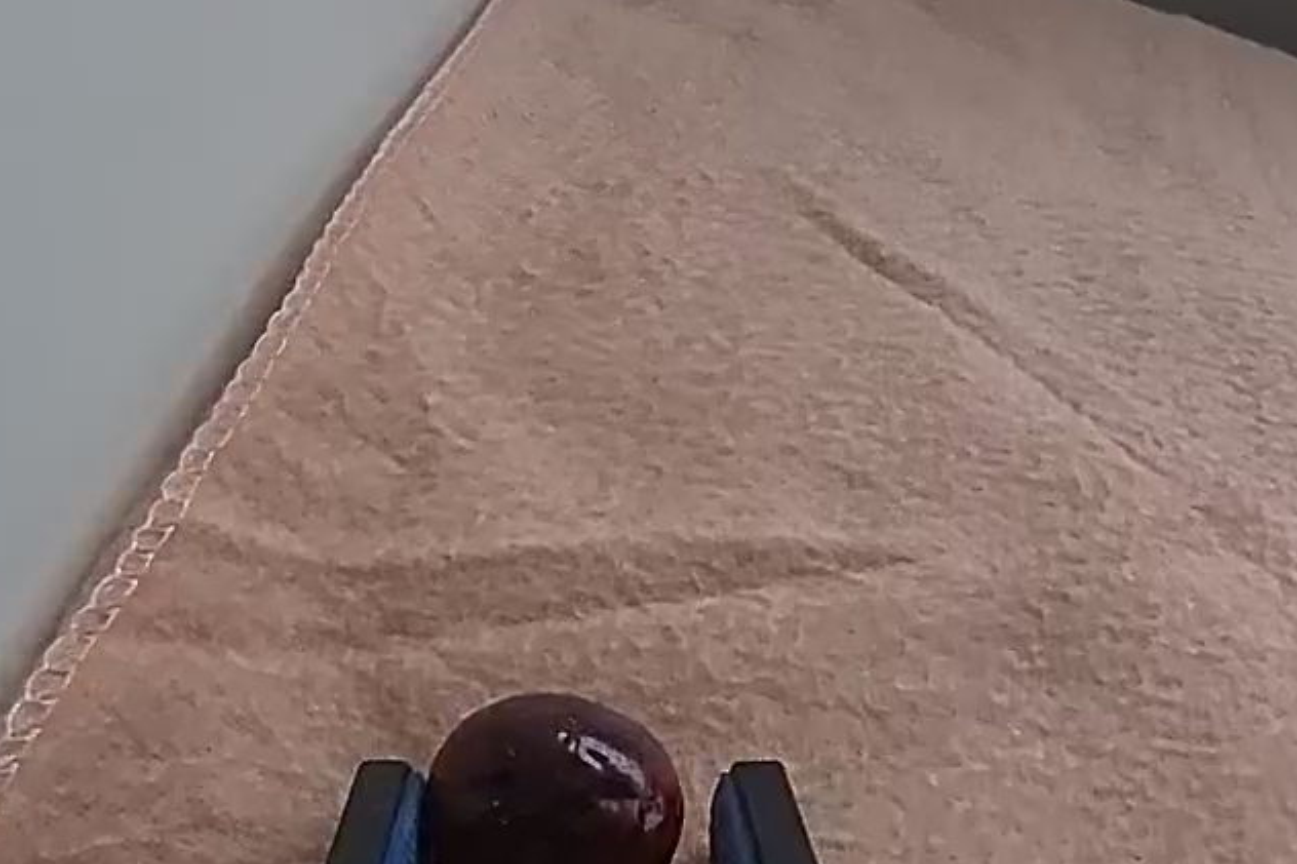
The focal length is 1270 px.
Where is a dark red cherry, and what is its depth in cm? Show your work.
Location: (553, 809)
Edge pixels: (427, 799), (681, 829)
Size in the image = √((681 - 427)² + (829 - 799)²) = 256 px
Actual size ≈ 2.3 cm
Depth = focal length × actual size / size in the image = 1270 × 2.3 / 256 = 11.4 cm
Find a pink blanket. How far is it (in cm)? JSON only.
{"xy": [1008, 448], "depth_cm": 16.6}
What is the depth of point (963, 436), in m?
0.166
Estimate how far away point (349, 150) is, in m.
0.175
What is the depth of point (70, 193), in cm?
10.6
